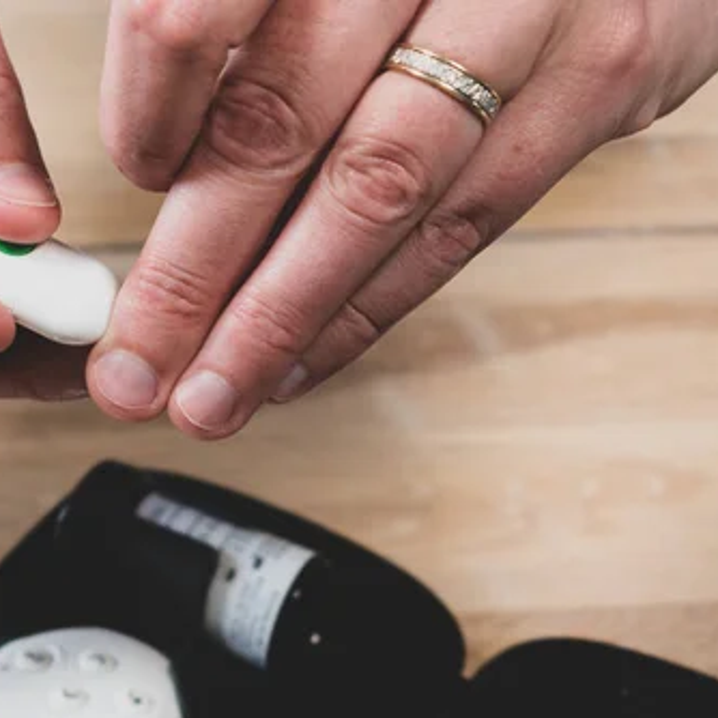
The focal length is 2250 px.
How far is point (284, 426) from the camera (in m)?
0.534
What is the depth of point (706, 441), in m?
0.526
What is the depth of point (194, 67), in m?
0.371
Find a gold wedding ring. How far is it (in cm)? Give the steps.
Pixel: (446, 80)
Opposite edges: (392, 50), (499, 108)
Apparent size = √((499 − 392)² + (108 − 50)²) = 122 px
Real size ≈ 2.1 cm
Depth = focal length × real size ÷ apparent size = 2250 × 2.1 ÷ 122 = 38.7 cm
